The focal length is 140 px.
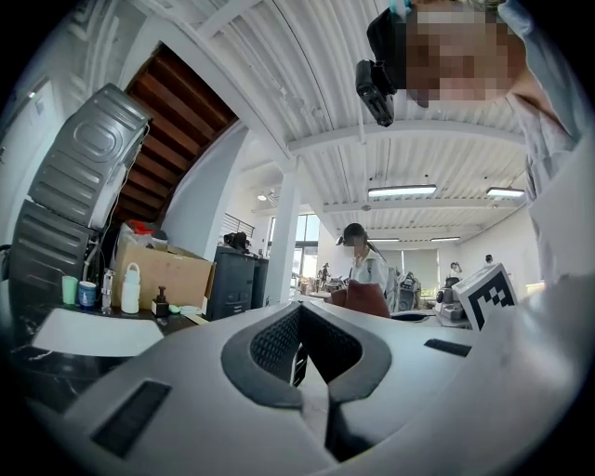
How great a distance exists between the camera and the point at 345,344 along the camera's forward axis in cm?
6.3

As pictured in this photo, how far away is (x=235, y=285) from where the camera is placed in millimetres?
1335

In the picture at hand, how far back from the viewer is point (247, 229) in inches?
156.16

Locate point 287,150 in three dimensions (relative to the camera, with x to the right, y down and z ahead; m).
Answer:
(-0.154, -1.167, 1.759)

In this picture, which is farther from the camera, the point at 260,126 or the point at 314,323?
the point at 260,126

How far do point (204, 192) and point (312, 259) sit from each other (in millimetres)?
3560

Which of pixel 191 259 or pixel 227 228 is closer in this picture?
pixel 191 259

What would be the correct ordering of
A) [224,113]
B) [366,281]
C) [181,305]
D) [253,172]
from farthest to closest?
[253,172] → [224,113] → [366,281] → [181,305]

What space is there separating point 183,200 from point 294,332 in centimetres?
226.6

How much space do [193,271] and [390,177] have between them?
9.877 feet

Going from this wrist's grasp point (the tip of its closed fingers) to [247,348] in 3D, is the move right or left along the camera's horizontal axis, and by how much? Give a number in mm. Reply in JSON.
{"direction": "left", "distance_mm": 32}

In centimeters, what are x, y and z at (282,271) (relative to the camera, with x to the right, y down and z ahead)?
(-19.8, 43.5, 162.3)

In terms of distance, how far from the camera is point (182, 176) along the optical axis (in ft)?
5.073

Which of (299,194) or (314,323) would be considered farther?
(299,194)

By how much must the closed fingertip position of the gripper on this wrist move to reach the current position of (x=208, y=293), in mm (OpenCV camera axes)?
(-614, 344, 697)

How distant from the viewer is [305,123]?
154.1cm

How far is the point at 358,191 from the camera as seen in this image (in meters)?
2.809

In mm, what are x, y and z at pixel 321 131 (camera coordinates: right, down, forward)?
(303, -1399, 1636)

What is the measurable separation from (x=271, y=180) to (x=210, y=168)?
1877mm

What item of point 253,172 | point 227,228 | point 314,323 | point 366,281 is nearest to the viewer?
point 314,323

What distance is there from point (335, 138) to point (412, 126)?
955 mm

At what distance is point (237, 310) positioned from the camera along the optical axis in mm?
1300

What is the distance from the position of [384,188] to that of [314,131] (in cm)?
141.0

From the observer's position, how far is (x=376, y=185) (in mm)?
2462

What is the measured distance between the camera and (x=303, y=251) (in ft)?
14.593

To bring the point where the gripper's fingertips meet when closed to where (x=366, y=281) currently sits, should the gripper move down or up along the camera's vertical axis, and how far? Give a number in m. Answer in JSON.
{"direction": "down", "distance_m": 0.320}

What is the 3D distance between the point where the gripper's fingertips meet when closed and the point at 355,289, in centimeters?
8.9
